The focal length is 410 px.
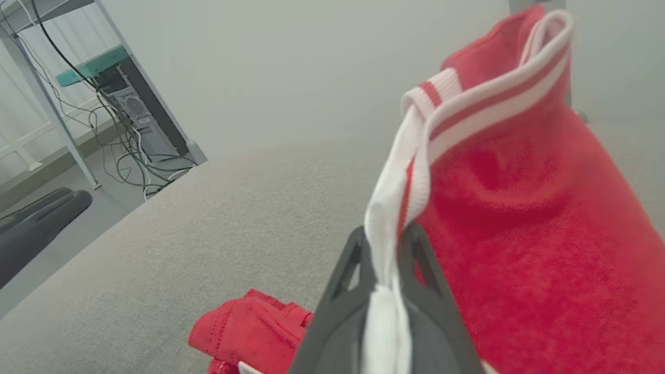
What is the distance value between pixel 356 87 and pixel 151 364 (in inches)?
25.23

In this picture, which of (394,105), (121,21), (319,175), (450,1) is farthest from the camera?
(121,21)

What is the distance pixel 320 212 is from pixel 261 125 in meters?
0.724

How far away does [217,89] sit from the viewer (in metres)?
1.094

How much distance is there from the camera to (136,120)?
160.7 centimetres

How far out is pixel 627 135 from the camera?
0.321m

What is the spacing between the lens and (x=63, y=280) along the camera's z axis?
1.711ft

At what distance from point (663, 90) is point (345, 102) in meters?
0.560

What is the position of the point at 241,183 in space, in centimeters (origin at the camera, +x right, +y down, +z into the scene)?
(-11.7, -0.5, 55.8)

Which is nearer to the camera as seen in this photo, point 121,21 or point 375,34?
point 375,34

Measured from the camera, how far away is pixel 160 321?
0.355 m

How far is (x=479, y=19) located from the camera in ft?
2.021

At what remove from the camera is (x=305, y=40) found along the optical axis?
32.95 inches

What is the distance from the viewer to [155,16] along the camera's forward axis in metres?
1.057

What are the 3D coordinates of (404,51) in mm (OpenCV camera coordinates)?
(128, -242, 724)

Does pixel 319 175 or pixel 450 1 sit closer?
pixel 319 175

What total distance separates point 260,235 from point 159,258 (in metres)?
0.128

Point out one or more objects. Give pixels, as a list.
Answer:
- garment (558, 266)
